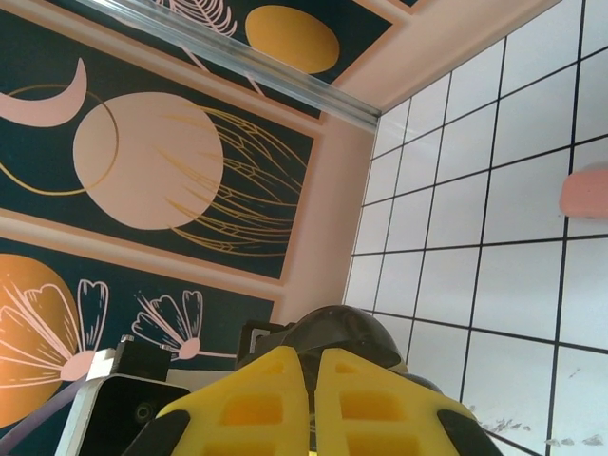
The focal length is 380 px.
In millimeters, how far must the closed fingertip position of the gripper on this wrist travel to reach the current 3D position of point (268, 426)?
35

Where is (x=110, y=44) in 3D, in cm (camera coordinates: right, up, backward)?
(-34.2, 33.3, -65.8)

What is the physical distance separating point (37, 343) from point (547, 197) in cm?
73.0

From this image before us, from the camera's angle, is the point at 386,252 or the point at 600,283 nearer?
the point at 600,283

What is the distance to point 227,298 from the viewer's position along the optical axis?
2.301 ft

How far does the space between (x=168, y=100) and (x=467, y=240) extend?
0.568m

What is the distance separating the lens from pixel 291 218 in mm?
764

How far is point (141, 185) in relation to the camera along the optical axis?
66.1 centimetres

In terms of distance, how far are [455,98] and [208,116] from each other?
44.0 cm

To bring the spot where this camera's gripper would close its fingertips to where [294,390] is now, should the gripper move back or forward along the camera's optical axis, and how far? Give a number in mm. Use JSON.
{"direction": "back", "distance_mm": 24}

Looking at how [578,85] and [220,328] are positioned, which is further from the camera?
[220,328]

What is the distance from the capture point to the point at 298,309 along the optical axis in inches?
29.53

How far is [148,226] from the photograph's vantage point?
0.660m

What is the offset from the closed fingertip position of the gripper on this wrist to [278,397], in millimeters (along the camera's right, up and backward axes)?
(-7, 4, 24)

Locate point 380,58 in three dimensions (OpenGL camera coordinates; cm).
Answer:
(13.8, 31.2, -67.1)

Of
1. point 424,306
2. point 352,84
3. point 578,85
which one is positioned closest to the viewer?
point 578,85

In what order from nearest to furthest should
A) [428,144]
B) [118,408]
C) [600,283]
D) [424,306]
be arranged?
[118,408], [600,283], [424,306], [428,144]

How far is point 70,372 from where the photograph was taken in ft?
1.948

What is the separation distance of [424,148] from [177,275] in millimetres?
478

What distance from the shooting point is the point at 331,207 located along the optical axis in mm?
799

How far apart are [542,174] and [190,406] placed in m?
0.449

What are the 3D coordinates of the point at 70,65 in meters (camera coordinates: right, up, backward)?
(-0.396, 0.284, -0.631)

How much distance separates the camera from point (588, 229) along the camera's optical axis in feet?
1.132

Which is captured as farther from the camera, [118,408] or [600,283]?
[600,283]

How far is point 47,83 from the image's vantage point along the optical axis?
61.6 centimetres

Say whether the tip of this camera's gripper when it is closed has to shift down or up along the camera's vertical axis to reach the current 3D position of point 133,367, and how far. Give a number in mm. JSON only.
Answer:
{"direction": "down", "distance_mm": 24}
